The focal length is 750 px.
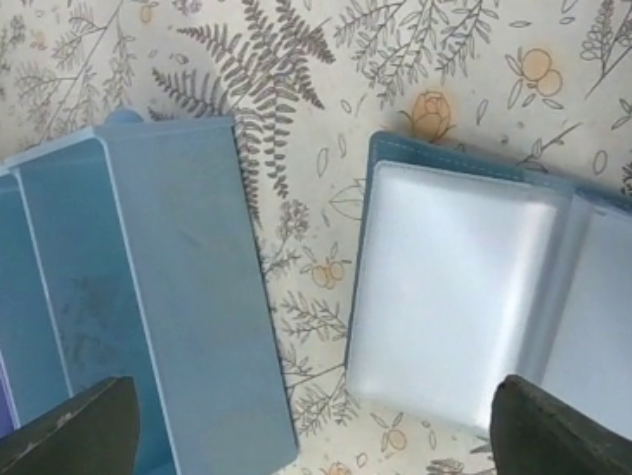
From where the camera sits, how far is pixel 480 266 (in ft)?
0.822

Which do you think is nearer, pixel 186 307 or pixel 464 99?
pixel 464 99

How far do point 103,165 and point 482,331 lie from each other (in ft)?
0.688

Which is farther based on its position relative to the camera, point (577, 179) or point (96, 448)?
point (577, 179)

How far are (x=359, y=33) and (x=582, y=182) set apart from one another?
0.341 ft

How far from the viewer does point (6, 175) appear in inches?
13.95

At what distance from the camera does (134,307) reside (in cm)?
37.7

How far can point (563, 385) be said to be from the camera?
242 mm

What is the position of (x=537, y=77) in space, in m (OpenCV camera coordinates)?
(0.071, -0.051, 0.245)

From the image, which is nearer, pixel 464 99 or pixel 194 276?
pixel 464 99

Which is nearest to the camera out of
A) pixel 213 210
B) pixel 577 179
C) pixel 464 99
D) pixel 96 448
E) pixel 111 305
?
pixel 96 448

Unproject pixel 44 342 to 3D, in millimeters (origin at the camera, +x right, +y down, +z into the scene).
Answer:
(-152, 59, 414)

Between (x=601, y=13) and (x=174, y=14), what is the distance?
0.680 feet

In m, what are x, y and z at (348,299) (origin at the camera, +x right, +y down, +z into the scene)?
(0.014, 0.027, 0.319)

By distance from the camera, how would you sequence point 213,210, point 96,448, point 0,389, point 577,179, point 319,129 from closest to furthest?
1. point 96,448
2. point 577,179
3. point 319,129
4. point 213,210
5. point 0,389

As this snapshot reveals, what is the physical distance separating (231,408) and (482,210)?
0.492 ft

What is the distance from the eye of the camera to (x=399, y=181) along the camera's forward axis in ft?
0.808

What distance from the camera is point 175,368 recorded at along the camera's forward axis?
1.004 ft

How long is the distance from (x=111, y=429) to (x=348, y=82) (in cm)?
19.9

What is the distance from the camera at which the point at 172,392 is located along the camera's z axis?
0.304 m

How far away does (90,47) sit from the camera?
0.416m

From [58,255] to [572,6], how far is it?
24.3 cm

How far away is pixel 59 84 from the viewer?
17.57 inches
